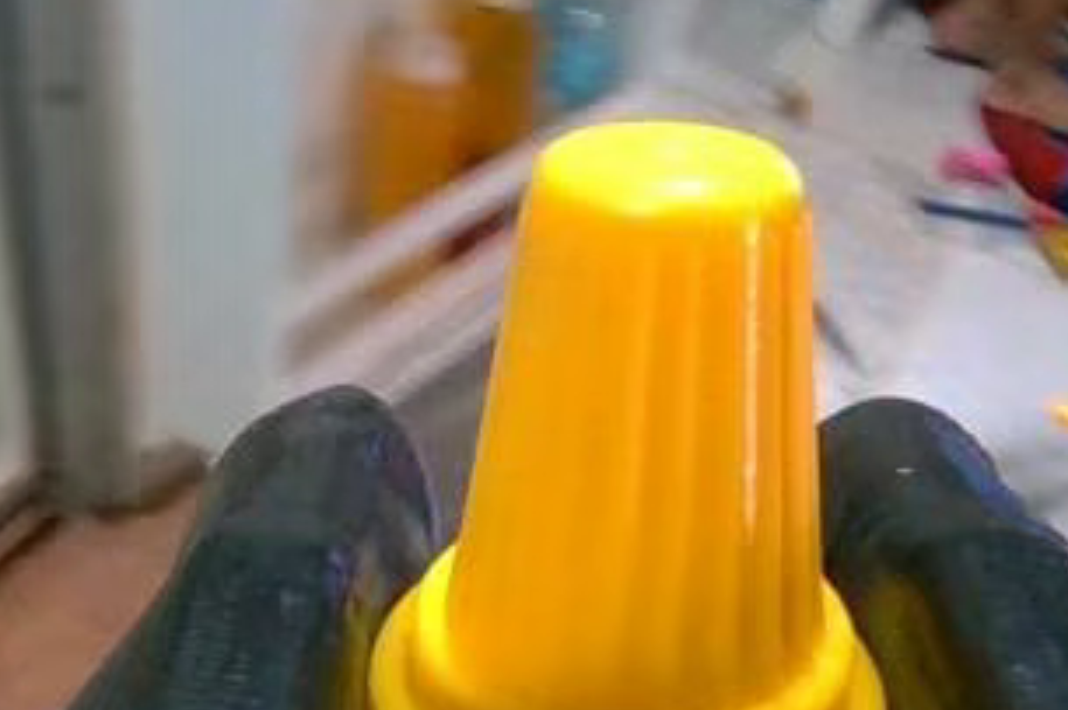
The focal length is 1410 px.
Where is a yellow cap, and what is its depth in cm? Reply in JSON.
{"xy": [628, 694], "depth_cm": 6.5}
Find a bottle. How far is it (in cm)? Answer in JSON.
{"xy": [583, 19], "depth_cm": 79.8}
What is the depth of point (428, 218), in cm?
73.4
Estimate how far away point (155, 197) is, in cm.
63.0
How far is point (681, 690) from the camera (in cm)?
6.5
